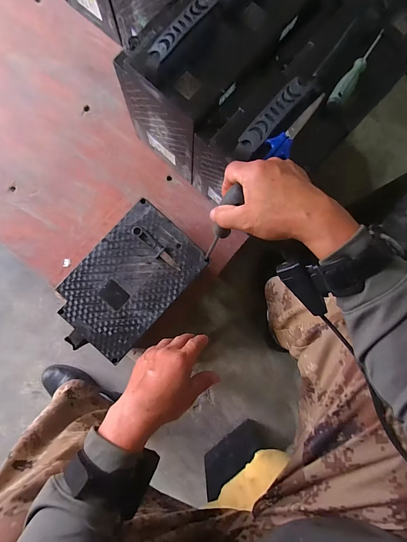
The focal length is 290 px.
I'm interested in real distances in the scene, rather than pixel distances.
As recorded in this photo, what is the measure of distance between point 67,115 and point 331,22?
577 mm

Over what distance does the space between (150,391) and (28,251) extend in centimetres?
52.6

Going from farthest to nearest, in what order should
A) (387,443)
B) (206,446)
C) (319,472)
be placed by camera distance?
1. (206,446)
2. (319,472)
3. (387,443)

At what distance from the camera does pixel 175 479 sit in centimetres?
76.4

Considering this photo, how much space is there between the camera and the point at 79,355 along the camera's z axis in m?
0.761

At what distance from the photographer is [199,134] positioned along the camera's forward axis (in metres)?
0.478

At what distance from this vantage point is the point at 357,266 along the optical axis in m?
0.274

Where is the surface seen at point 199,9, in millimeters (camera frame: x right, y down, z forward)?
(-7, -368, 412)

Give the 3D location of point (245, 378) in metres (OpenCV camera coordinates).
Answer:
(0.113, 0.296, 0.791)

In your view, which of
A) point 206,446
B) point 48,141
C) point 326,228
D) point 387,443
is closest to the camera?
point 326,228

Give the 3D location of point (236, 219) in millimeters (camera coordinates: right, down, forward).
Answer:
(36, -56, 321)

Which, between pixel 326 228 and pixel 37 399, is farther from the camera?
pixel 37 399

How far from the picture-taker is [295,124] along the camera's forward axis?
449 millimetres

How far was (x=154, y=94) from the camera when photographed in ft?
1.481

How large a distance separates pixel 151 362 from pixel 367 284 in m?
0.261

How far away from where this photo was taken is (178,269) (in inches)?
21.15

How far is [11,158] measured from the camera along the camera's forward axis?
0.678 metres

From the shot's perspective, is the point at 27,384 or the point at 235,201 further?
the point at 27,384

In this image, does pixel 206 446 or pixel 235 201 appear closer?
pixel 235 201

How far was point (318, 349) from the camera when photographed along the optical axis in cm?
39.0

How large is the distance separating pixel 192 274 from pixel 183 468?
561 millimetres

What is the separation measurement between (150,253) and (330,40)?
439 millimetres

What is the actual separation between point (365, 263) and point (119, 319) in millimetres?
409
